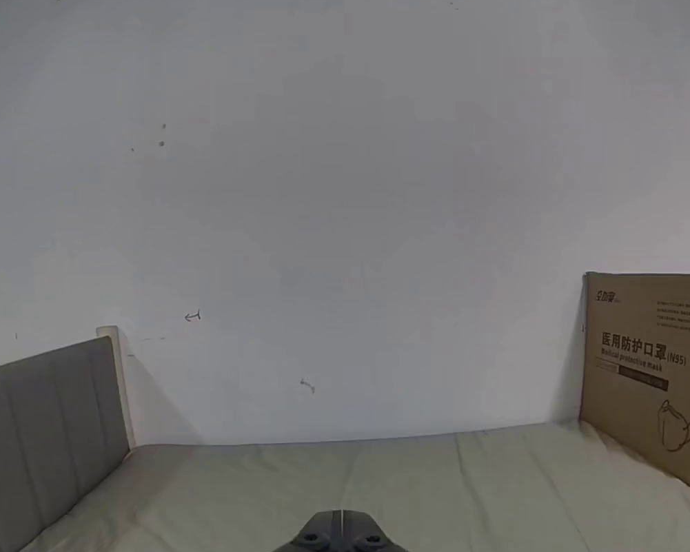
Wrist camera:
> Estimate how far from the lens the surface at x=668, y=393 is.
Around 29.0 inches.
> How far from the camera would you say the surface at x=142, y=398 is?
Around 42.8 inches.
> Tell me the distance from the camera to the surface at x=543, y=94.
Around 45.6 inches.
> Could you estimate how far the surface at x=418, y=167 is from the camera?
Around 44.9 inches.
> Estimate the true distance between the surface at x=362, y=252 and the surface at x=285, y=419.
Around 21.5 inches.
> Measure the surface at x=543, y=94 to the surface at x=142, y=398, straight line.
Around 65.1 inches.
